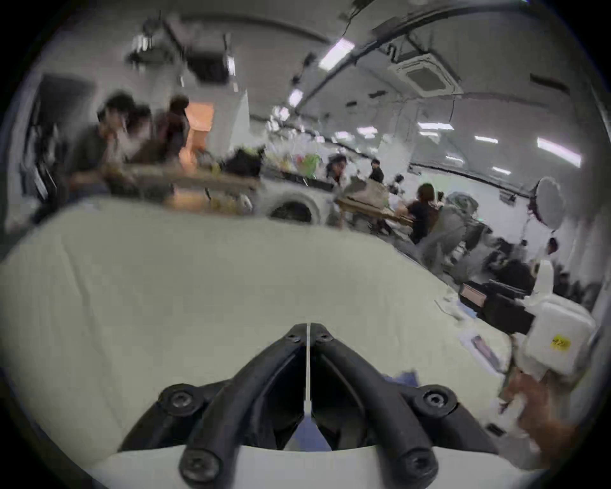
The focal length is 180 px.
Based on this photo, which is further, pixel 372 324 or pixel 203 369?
pixel 372 324

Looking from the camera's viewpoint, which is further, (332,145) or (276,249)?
(332,145)

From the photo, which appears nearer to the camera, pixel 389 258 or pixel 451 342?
pixel 451 342

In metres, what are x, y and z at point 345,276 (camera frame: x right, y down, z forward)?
(0.131, 0.106, 0.589)

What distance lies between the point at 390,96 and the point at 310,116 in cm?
358.8

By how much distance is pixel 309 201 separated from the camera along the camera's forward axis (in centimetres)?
133.7

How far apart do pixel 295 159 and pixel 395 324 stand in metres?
1.37

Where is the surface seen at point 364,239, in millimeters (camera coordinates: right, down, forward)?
(373, -38, 1113)

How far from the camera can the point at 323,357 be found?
0.08 meters

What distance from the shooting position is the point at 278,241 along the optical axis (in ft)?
2.38

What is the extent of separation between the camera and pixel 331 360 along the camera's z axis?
2.83 inches

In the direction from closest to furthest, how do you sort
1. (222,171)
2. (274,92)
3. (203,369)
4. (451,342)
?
(203,369) → (451,342) → (222,171) → (274,92)

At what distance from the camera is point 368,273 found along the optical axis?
0.65m

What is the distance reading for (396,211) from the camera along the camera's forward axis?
1626mm

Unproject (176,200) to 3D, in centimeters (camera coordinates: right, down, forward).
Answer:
(-114.9, -40.1, 131.5)

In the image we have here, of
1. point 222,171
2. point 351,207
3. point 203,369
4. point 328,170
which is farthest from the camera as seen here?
point 328,170

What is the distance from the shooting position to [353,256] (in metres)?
0.79

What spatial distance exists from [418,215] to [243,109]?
20.649 feet

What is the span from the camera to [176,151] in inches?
39.44

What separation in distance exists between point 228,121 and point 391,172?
587.3 cm

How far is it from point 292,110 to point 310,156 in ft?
24.01

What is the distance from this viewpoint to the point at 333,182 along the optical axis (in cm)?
134.1

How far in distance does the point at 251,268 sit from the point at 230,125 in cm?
599.8
